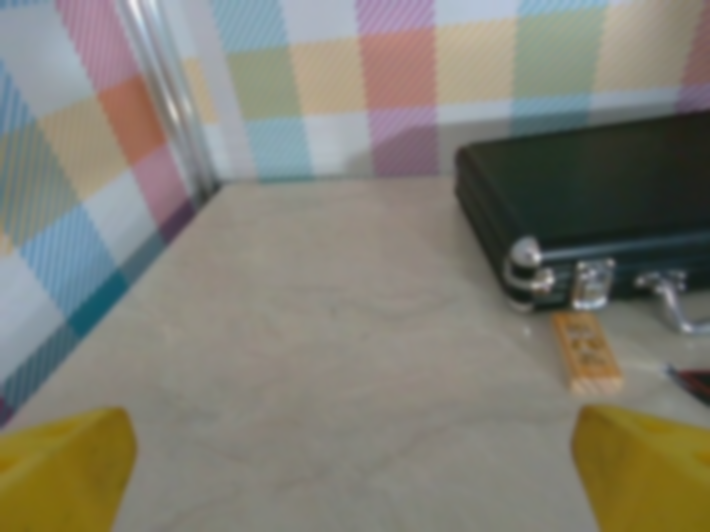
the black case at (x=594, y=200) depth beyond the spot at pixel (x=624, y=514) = 257 mm.
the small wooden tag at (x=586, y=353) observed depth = 281 mm.
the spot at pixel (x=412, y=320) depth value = 348 mm.
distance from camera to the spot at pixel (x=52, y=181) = 423 mm.
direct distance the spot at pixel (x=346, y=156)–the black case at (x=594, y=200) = 342 mm.
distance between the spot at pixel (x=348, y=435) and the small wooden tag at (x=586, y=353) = 162 mm.
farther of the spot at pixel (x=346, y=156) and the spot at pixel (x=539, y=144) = The spot at pixel (x=346, y=156).
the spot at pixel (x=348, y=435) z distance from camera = 274 mm.
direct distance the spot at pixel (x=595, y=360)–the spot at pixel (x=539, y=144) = 237 mm.
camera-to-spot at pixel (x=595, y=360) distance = 276 mm.
